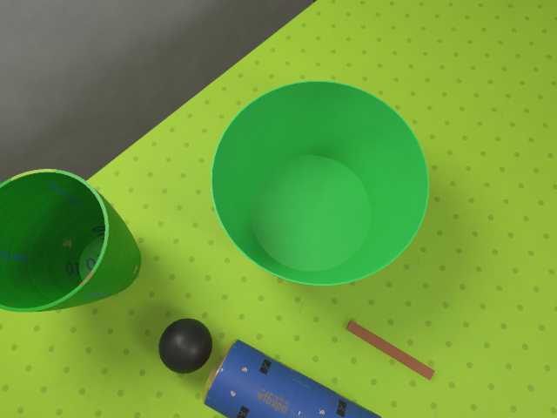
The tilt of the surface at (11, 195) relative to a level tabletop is 87°.
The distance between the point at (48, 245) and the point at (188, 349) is 6 in.
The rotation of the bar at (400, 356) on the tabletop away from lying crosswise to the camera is 31°.
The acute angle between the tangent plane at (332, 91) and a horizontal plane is 85°.
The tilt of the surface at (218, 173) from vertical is 7°.
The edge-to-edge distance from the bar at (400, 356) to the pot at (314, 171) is 2 in.
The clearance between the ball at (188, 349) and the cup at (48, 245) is 2 in.
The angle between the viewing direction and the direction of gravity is 16°.
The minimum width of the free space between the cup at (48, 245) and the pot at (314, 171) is 3 in.
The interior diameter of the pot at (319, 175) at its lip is 6 in.
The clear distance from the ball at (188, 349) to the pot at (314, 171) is 3 in.
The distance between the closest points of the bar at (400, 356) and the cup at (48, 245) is 7 in.
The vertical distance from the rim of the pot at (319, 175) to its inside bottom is 4 in.
